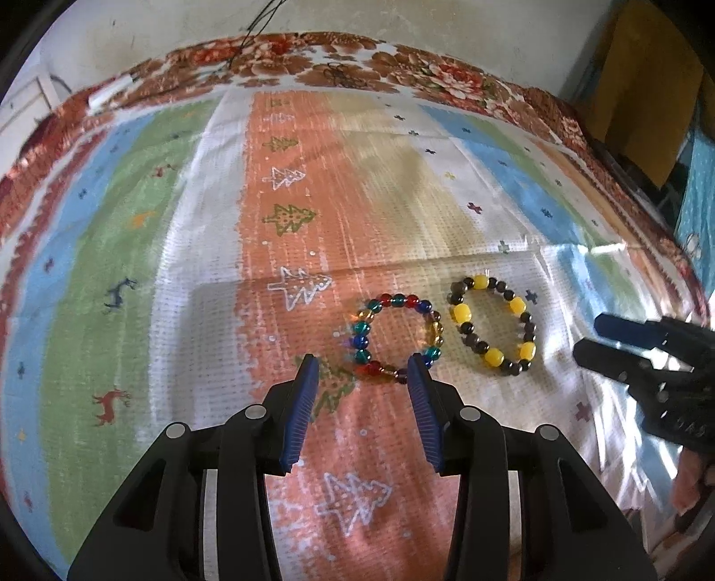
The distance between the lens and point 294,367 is 15.2 cm.
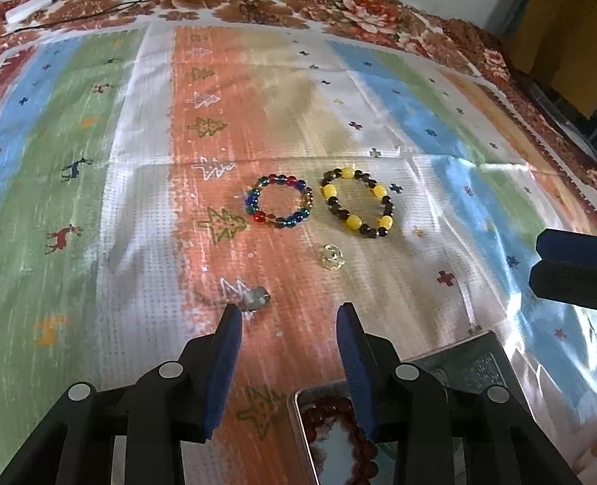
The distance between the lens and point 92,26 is 42.9 cm.
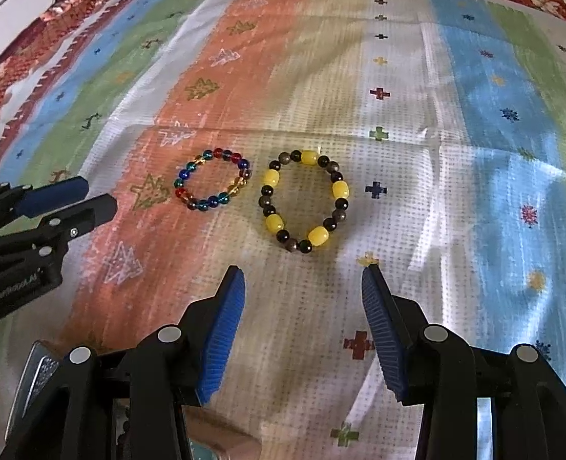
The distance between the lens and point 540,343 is 16.2 cm.
